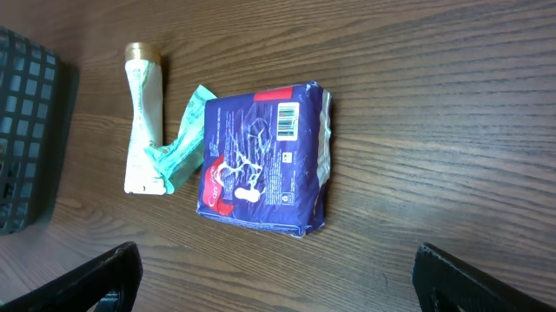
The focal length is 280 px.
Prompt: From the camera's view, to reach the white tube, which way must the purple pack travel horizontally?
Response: Left

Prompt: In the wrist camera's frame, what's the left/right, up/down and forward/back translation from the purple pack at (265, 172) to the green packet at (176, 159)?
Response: Left by 108 millimetres; up by 11 millimetres; forward by 89 millimetres

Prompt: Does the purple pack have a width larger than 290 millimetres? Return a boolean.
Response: False

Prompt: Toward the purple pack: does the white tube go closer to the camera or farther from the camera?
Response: Closer

